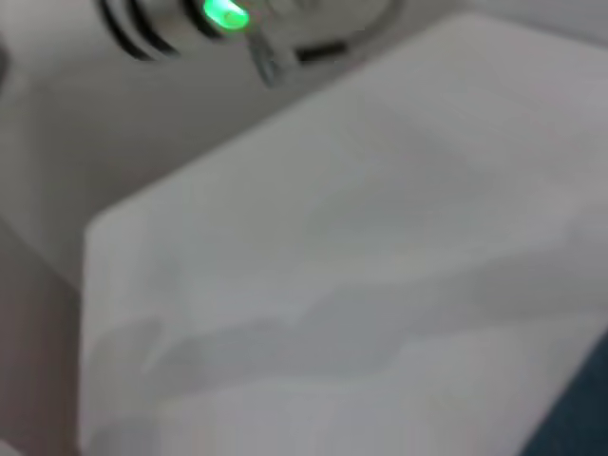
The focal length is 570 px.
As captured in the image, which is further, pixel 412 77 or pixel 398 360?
pixel 412 77

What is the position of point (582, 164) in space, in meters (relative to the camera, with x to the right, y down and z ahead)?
(0.201, -0.048, 0.430)

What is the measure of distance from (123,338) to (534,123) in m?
0.406

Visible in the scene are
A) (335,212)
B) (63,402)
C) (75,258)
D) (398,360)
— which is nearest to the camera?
(398,360)

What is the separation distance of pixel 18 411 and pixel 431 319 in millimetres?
1082

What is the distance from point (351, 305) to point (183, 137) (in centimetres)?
134.1

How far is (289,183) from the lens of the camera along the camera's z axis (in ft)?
1.955

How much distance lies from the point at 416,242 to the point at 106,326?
0.306 metres

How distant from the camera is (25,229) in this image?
1688 millimetres

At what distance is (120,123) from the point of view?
5.245 ft

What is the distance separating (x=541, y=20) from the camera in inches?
23.56

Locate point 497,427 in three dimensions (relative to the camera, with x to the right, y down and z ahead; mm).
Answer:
(100, 106, 311)

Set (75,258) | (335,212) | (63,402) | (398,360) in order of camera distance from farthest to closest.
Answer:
(75,258) → (63,402) → (335,212) → (398,360)

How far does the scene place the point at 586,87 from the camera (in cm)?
49.6

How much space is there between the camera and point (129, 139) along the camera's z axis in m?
1.632

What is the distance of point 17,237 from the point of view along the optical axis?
1667mm

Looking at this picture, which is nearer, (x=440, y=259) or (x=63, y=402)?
(x=440, y=259)

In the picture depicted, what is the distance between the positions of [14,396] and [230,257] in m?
0.891

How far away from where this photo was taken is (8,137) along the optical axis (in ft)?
4.971

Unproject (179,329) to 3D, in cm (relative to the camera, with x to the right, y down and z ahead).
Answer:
(-11.3, 8.6, 49.8)

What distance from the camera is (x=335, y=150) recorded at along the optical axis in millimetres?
603

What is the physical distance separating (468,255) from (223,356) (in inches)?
7.90

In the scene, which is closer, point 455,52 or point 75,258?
point 455,52
